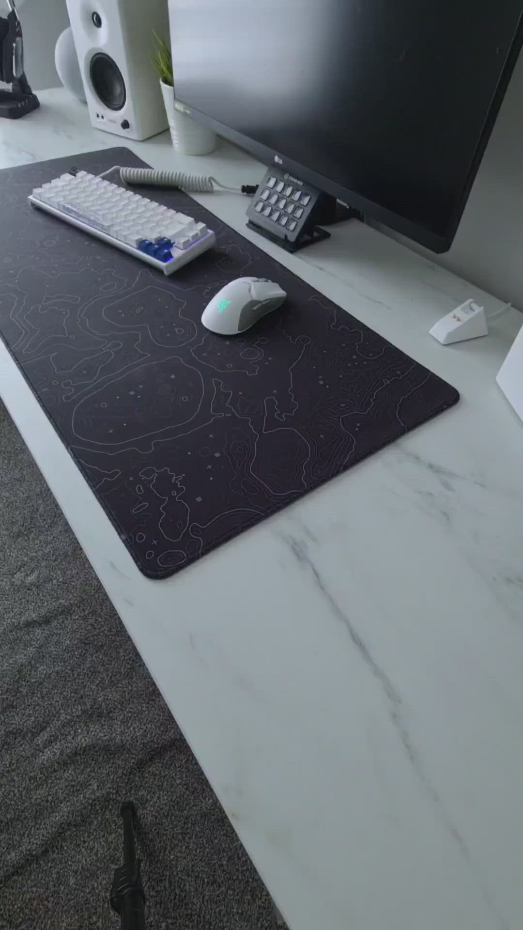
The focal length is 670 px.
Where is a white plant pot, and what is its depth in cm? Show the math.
Location: (186, 128)
Edge pixels: (160, 81), (205, 154)
Size in the image = √((205 - 160)² + (154 - 81)²) = 86 px
Real size ≈ 14.6 cm
Distance = focal length × real size / size in the image = 670 × 14.6 / 86 = 113.7 cm
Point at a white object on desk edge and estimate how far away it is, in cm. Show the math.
Location: (461, 324)
Edge pixels: (431, 335), (484, 314)
Size in the image = √((484 - 431)² + (335 - 314)²) = 57 px
Real size ≈ 7.0 cm
Distance = focal length × real size / size in the image = 670 × 7.0 / 57 = 82.3 cm
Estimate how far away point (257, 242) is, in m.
0.960
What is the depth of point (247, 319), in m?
0.806
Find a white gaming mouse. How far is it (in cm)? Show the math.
Location: (241, 305)
Edge pixels: (203, 324), (279, 286)
Size in the image = √((279 - 203)² + (324 - 286)²) = 85 px
Real size ≈ 10.2 cm
Distance = focal length × real size / size in the image = 670 × 10.2 / 85 = 80.4 cm
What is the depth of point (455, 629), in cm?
58.0
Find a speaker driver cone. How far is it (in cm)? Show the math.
Location: (107, 81)
Edge pixels: (97, 52), (118, 109)
Size in the image = √((118 - 97)² + (109 - 52)²) = 61 px
Real size ≈ 10.8 cm
Distance = focal length × real size / size in the image = 670 × 10.8 / 61 = 118.6 cm
